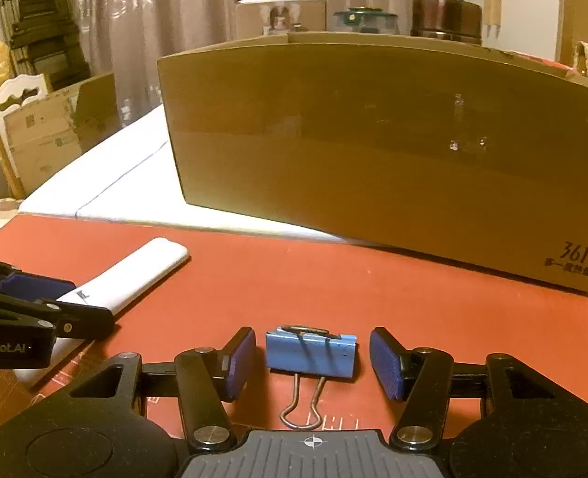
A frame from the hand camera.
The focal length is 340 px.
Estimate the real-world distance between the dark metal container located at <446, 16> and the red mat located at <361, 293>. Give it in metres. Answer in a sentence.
In the real scene, the dark metal container located at <446, 16> and the red mat located at <361, 293> are separated by 0.437 m, point to point.
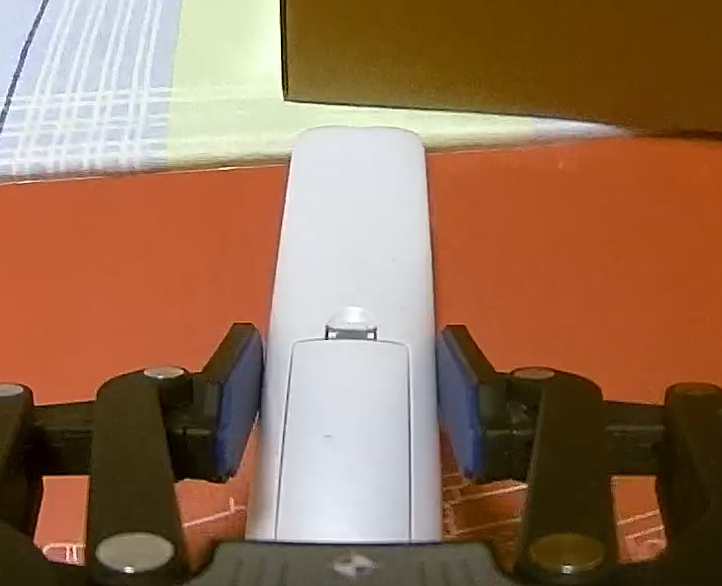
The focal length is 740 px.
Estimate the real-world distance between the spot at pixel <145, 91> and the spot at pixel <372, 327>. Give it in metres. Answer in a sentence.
In the real scene, the spot at pixel <145, 91> and the spot at pixel <372, 327> are separated by 0.187 m, point to point.
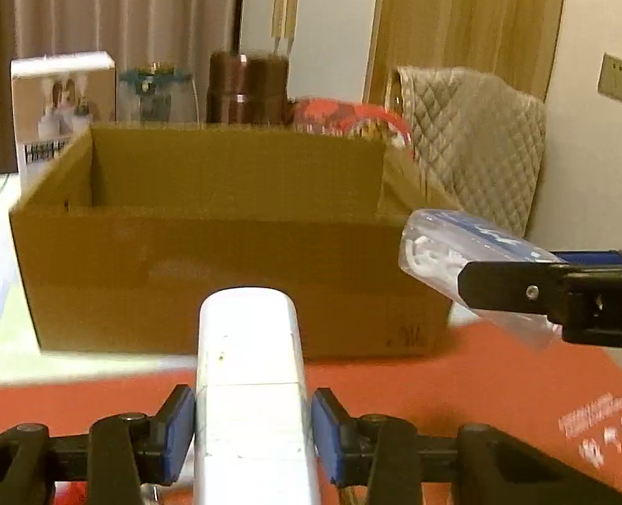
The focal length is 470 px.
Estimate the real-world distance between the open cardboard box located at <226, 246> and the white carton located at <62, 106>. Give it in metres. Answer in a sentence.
In the real scene, the open cardboard box located at <226, 246> and the white carton located at <62, 106> are separated by 0.357 m, point to point.
